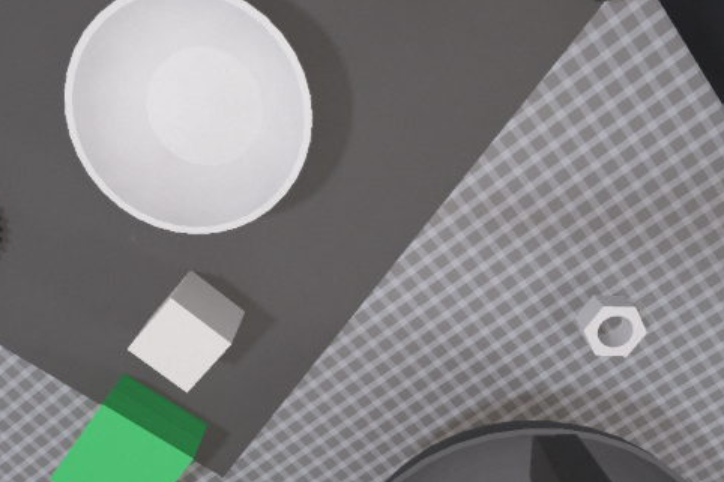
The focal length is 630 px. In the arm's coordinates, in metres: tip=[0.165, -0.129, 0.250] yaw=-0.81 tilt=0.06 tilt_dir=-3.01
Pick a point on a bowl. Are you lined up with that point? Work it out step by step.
Bowl: pixel (188, 108)
Where the gripper would land: (327, 182)
Offset right in the image ≈ -0.060 m
Offset up in the image ≈ 0.035 m
Image right, in the arm's axes = (cos(yaw), sin(yaw)) = (cos(-0.81), sin(-0.81)) = (0.689, -0.724)
Image up, in the arm's axes = (-sin(yaw), cos(yaw)) = (0.724, 0.689)
Move = offset right × image right + offset up × image up = -0.060 × (0.689, -0.724) + 0.035 × (0.724, 0.689) = (-0.016, 0.068) m
Target = tip + move = (0.165, -0.129) + (-0.016, 0.068) = (0.149, -0.061) m
Length of the move = √((-0.016)² + 0.068²) = 0.070 m
Lined up (within 0.02 m)? 0.070 ≥ 0.02, so no
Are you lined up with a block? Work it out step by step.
Block: pixel (131, 452)
Where the gripper would land: (327, 182)
Offset right in the image ≈ -0.098 m
Offset up in the image ≈ -0.128 m
Image right, in the arm's axes = (cos(yaw), sin(yaw)) = (cos(-0.81), sin(-0.81)) = (0.689, -0.724)
Image up, in the arm's axes = (-sin(yaw), cos(yaw)) = (0.724, 0.689)
Move = offset right × image right + offset up × image up = -0.098 × (0.689, -0.724) + (-0.128) × (0.724, 0.689) = (-0.160, -0.017) m
Target = tip + move = (0.165, -0.129) + (-0.160, -0.017) = (0.005, -0.146) m
Length of the move = √((-0.160)² + (-0.017)²) = 0.161 m
Lined up (within 0.02 m)? 0.161 ≥ 0.02, so no
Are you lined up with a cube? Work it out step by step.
Cube: pixel (188, 332)
Where the gripper would land: (327, 182)
Offset right in the image ≈ -0.061 m
Offset up in the image ≈ -0.060 m
Image right, in the arm's axes = (cos(yaw), sin(yaw)) = (cos(-0.81), sin(-0.81)) = (0.689, -0.724)
Image up, in the arm's axes = (-sin(yaw), cos(yaw)) = (0.724, 0.689)
Move = offset right × image right + offset up × image up = -0.061 × (0.689, -0.724) + (-0.060) × (0.724, 0.689) = (-0.085, 0.003) m
Target = tip + move = (0.165, -0.129) + (-0.085, 0.003) = (0.080, -0.126) m
Length of the move = √((-0.085)² + 0.003²) = 0.085 m
Lined up (within 0.02 m)? 0.085 ≥ 0.02, so no
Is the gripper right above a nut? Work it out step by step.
Nut: pixel (619, 335)
Where the gripper would land: (327, 182)
Offset right in the image ≈ 0.141 m
Offset up in the image ≈ -0.076 m
Image right, in the arm's axes = (cos(yaw), sin(yaw)) = (cos(-0.81), sin(-0.81)) = (0.689, -0.724)
Image up, in the arm's axes = (-sin(yaw), cos(yaw)) = (0.724, 0.689)
Move = offset right × image right + offset up × image up = 0.141 × (0.689, -0.724) + (-0.076) × (0.724, 0.689) = (0.042, -0.154) m
Target = tip + move = (0.165, -0.129) + (0.042, -0.154) = (0.207, -0.283) m
Length of the move = √(0.042² + (-0.154)²) = 0.160 m
Lined up (within 0.02 m)? 0.160 ≥ 0.02, so no
